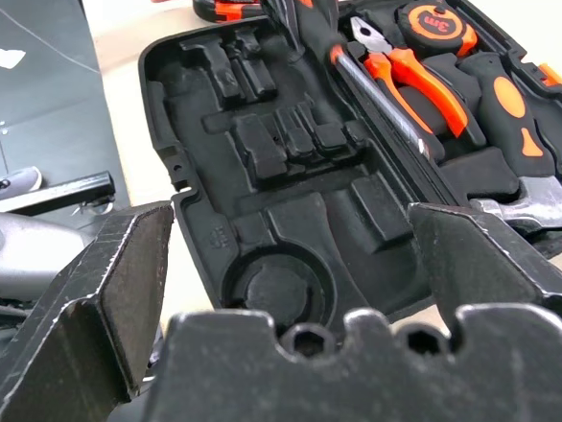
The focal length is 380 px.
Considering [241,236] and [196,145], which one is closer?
[241,236]

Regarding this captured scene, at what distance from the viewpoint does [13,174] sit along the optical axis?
0.994 m

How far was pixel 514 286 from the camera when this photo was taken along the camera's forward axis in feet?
0.210

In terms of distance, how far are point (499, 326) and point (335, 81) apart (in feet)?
0.813

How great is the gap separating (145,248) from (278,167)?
16.5 centimetres

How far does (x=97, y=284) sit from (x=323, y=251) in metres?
0.156

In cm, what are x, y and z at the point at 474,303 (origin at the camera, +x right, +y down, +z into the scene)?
(3.7, 1.8, 7.5)

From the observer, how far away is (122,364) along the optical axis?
64 millimetres

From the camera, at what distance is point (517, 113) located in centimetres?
26.2

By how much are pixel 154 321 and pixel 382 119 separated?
216 millimetres

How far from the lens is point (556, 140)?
25.8 centimetres

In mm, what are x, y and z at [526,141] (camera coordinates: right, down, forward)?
(161, -46, 253)

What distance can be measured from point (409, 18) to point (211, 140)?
0.193m

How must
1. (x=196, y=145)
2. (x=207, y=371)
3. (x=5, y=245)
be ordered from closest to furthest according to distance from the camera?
(x=207, y=371) < (x=196, y=145) < (x=5, y=245)

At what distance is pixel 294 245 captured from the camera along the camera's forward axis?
8.14 inches

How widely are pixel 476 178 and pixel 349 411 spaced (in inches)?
9.11

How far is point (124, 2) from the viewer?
35.0cm

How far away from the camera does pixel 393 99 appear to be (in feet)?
0.859

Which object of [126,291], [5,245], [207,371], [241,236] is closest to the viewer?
[207,371]

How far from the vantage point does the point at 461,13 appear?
1.037 ft

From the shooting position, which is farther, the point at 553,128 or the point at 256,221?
the point at 553,128

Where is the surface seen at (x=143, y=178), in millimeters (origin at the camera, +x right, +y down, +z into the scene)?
(-87, -21, 240)
